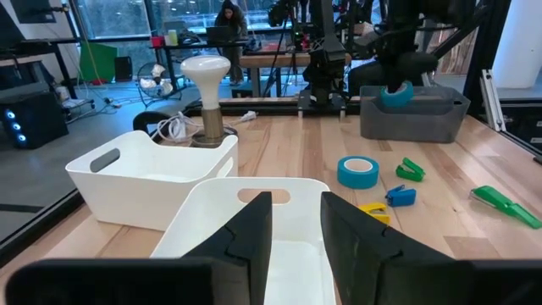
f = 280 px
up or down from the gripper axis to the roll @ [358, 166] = down
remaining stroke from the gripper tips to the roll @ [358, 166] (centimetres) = 29.4
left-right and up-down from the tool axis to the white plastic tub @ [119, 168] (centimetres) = 24.7 left; 10.6 down
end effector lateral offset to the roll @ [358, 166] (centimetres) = 12.0 right
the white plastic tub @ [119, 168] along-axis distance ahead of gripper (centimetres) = 29.1
